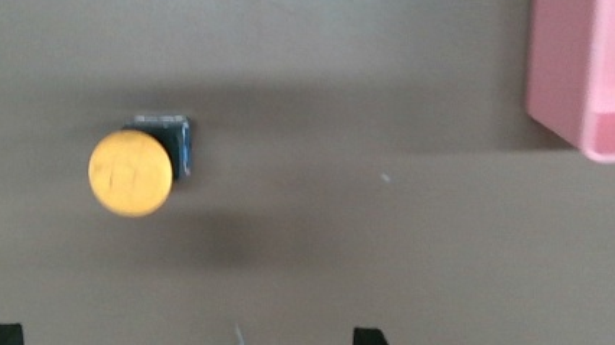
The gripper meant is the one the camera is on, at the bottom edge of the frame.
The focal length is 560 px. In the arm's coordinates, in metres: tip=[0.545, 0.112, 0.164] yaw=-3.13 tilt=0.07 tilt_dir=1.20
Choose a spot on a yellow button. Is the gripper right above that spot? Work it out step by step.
Yellow button: pixel (129, 165)
Where the gripper would land: (217, 185)
Gap right in the image ~ -0.036 m
Gap up in the image ~ 0.031 m
Image right, in the arm's axes = (cos(yaw), sin(yaw)) = (cos(-3.13), sin(-3.13)) = (-1.000, -0.012)
Image up, in the arm's axes = (-sin(yaw), cos(yaw)) = (0.012, -1.000)
Move = gap right * image right + gap up * image up = -0.036 * (-1.000, -0.012) + 0.031 * (0.012, -1.000) = (0.036, -0.031) m
Target = tip + move = (0.545, 0.112) + (0.036, -0.031) = (0.581, 0.081) m
Distance to move = sqrt(0.036**2 + (-0.031)**2) = 0.048 m
Lined up (within 0.02 m)? 0.048 >= 0.02, so no
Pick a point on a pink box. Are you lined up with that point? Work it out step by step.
Pink box: pixel (588, 39)
Where the gripper would land: (217, 185)
Gap right in the image ~ 0.172 m
Gap up in the image ~ 0.086 m
Image right, in the arm's axes = (cos(yaw), sin(yaw)) = (cos(-3.13), sin(-3.13)) = (-1.000, -0.012)
Image up, in the arm's axes = (-sin(yaw), cos(yaw)) = (0.012, -1.000)
Move = gap right * image right + gap up * image up = 0.172 * (-1.000, -0.012) + 0.086 * (0.012, -1.000) = (-0.171, -0.088) m
Target = tip + move = (0.545, 0.112) + (-0.171, -0.088) = (0.374, 0.024) m
Distance to move = sqrt((-0.171)**2 + (-0.088)**2) = 0.192 m
Lined up (within 0.02 m)? 0.192 >= 0.02, so no
